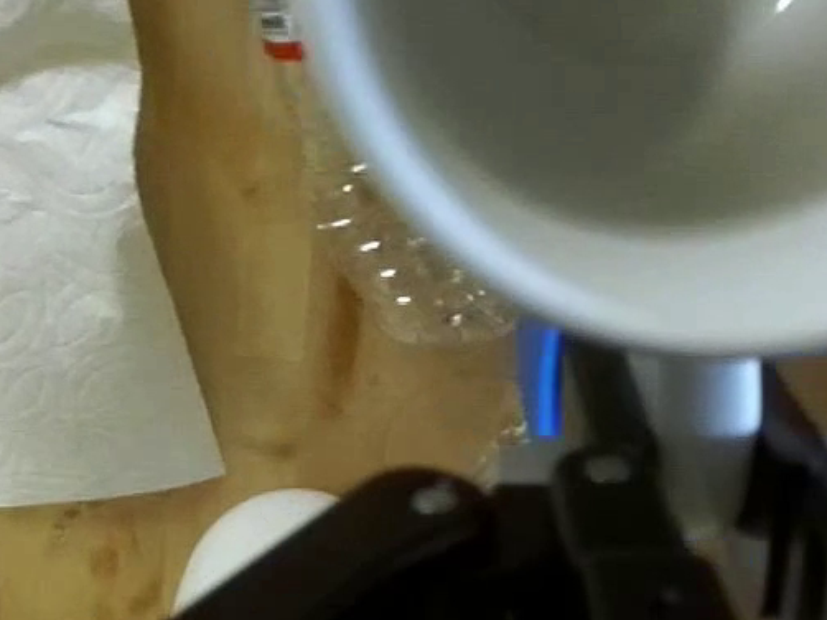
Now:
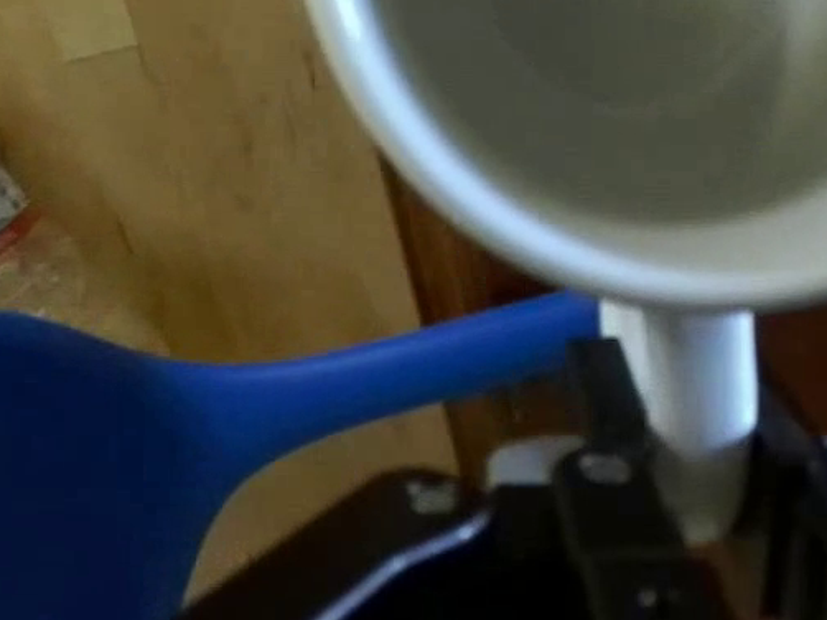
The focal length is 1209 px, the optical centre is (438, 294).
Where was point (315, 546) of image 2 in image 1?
on the gripper
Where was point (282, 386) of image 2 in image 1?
out of view
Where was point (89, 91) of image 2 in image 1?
out of view
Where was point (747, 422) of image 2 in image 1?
on the gripper
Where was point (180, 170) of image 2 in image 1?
out of view
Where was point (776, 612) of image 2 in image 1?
on the gripper
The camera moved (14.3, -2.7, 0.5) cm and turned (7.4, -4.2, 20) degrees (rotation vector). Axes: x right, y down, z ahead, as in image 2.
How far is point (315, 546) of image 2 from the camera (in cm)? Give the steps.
In image 1: it moves with the camera, so can't triangulate
Depth by eye ≈ 11.3 cm
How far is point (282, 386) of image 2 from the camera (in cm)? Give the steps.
In image 1: out of view, so can't triangulate
Depth by eye ≈ 23.7 cm
